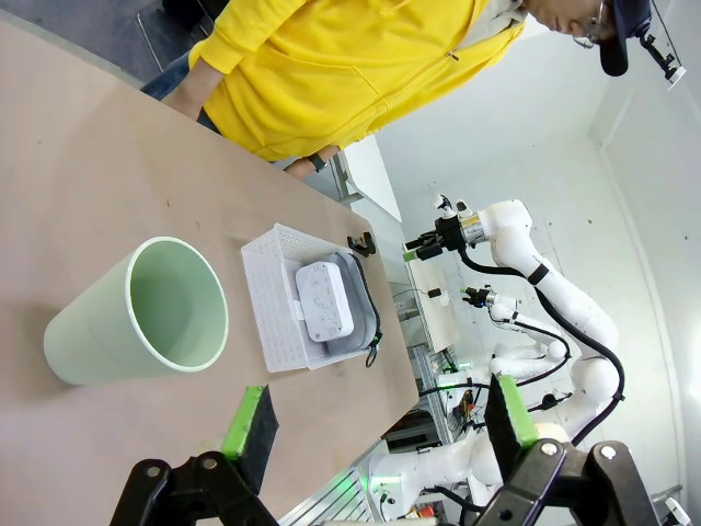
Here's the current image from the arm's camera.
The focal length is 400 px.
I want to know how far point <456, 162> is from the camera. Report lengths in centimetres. 338.6
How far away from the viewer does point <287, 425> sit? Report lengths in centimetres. 54.6
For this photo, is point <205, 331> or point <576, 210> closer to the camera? point <205, 331>
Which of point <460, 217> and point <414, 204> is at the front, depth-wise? point <460, 217>
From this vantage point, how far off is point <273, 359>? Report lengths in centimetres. 54.9
